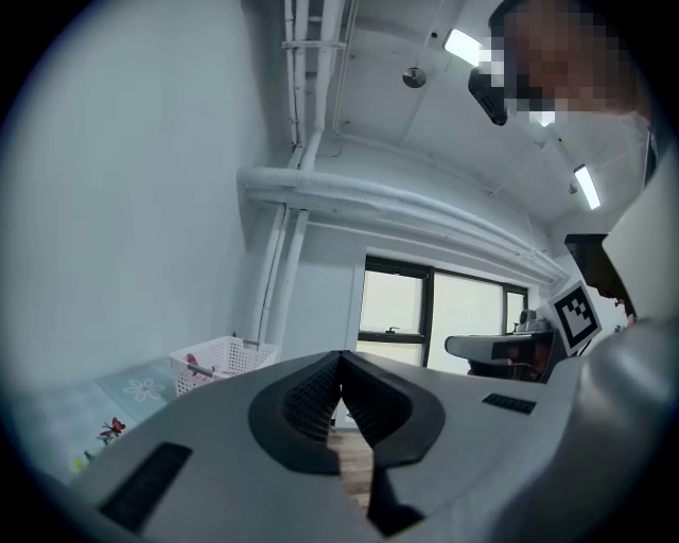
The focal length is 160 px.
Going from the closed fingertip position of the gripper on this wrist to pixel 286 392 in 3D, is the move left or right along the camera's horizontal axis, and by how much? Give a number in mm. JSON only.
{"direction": "left", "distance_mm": 29}

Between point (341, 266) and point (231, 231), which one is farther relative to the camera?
point (341, 266)

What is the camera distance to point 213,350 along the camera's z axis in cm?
49.3

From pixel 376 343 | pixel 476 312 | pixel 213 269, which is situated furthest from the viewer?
pixel 476 312

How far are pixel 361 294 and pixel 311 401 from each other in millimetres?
1427

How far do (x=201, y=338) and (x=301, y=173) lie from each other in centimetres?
134.2

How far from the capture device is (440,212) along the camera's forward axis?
3.713 ft

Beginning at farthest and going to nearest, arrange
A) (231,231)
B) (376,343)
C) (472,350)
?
1. (376,343)
2. (231,231)
3. (472,350)

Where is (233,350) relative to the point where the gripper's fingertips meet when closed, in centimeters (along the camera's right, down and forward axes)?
(-47.5, 28.9, 48.4)

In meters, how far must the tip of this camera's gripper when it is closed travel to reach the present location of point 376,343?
1.766

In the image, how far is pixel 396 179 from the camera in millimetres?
1577

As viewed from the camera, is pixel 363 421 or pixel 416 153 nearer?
pixel 363 421

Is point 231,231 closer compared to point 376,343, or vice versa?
point 231,231

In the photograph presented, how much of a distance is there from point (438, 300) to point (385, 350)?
92.2 centimetres

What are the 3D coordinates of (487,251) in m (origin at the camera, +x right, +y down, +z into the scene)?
(2.025, -0.295, 1.728)

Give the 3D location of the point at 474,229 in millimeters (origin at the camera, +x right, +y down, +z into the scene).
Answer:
(1261, -409, 1209)

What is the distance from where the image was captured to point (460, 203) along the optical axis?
1656 mm

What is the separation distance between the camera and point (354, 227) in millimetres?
1585

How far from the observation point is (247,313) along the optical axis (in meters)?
1.326

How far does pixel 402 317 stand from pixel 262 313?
150.5cm

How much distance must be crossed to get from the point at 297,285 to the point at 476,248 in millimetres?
2229

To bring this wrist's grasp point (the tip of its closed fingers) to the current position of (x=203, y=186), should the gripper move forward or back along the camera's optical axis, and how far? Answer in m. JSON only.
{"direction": "forward", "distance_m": 0.576}

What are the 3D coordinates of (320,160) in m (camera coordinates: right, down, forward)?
(-0.199, -1.204, 1.497)

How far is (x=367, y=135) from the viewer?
1.681 meters

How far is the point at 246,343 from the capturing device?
24.45 inches

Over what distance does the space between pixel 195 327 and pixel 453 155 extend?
3.355m

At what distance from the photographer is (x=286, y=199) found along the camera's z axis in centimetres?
121.0
